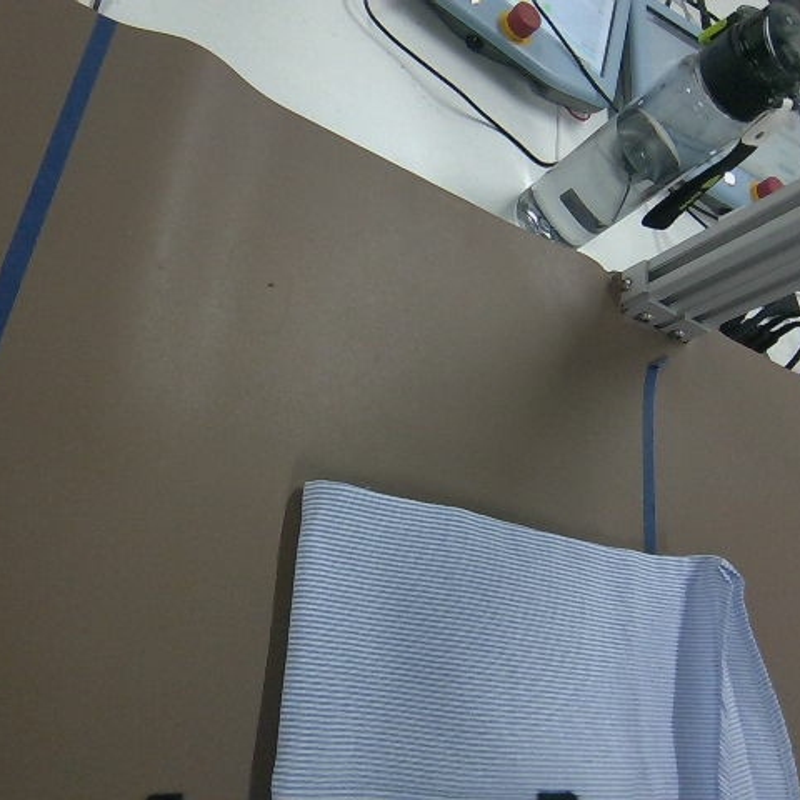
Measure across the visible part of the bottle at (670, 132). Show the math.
Actual span: about 6.7 cm
Edges: (641, 96), (699, 168)
Apparent span = sqrt((699 - 641)^2 + (168 - 96)^2) = 92 px
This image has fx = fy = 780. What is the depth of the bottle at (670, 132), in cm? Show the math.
Depth = focal length * actual span / apparent span = 780 * 6.7 / 92 = 56.8 cm
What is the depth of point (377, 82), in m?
0.648
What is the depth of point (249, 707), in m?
0.337
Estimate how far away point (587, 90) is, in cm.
72.8
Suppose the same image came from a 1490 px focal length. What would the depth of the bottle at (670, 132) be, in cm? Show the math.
Depth = focal length * actual span / apparent span = 1490 * 6.7 / 92 = 108.5 cm
